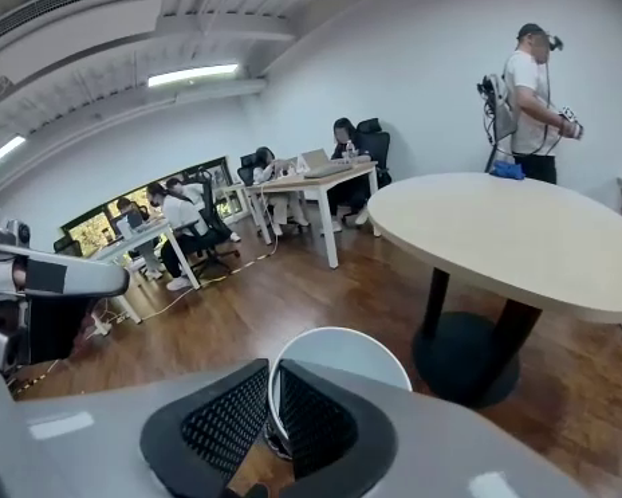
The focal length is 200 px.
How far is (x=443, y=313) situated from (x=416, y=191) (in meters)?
0.745

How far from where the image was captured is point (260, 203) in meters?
2.350

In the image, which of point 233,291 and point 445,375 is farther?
point 233,291

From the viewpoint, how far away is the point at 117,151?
7.650ft

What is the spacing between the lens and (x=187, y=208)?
1.701 metres

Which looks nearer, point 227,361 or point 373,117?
point 227,361

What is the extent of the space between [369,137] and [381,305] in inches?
68.97

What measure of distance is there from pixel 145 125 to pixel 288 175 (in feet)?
9.843

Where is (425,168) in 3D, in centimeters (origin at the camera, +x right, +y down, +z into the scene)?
(122.3, -85.3, 199.9)

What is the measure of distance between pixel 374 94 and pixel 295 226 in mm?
1873

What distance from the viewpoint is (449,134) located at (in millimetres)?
1669

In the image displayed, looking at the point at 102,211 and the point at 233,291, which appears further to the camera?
the point at 102,211

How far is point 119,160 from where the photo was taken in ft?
7.889

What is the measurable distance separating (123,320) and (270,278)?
166.2 centimetres

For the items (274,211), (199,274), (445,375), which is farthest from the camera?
(274,211)

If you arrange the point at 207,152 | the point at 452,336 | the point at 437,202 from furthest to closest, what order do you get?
the point at 207,152, the point at 452,336, the point at 437,202

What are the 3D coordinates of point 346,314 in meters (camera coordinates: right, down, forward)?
(0.222, 0.395, 1.193)

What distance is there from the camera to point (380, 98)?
1.961 meters

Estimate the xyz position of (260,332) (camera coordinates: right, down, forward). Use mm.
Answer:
(-308, 524, 1175)

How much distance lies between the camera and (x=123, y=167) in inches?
97.68

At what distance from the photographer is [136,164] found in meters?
2.607

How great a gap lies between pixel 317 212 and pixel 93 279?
3.108m

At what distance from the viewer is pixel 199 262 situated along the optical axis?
6.942 feet
